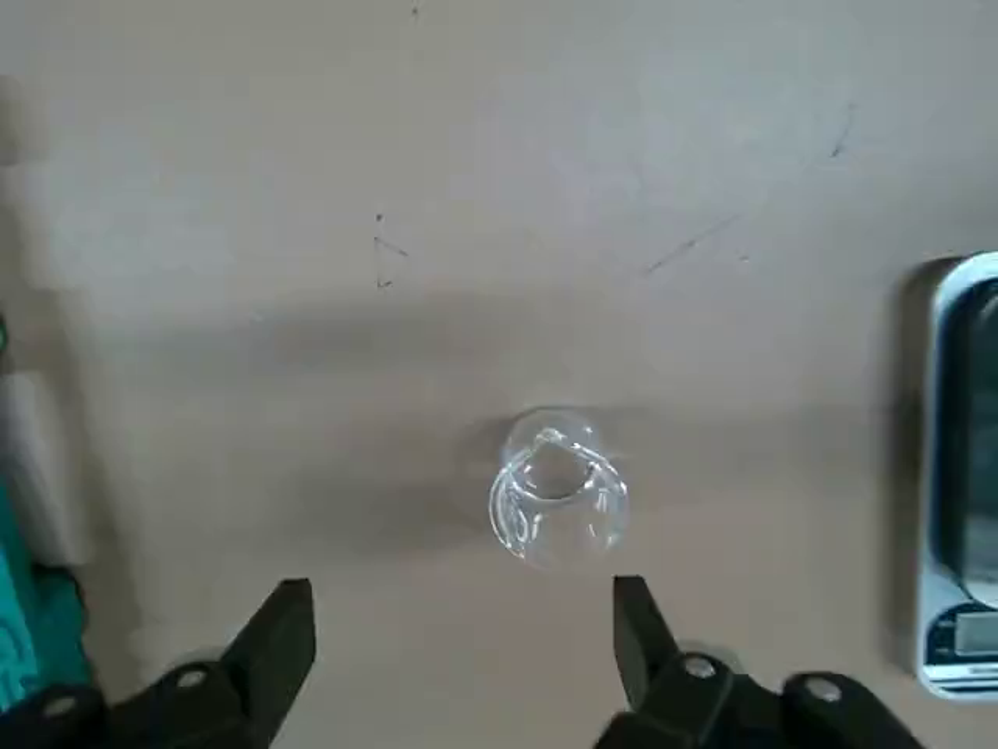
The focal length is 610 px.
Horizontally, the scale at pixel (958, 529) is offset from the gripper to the right.
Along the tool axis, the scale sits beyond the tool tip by 9 cm.
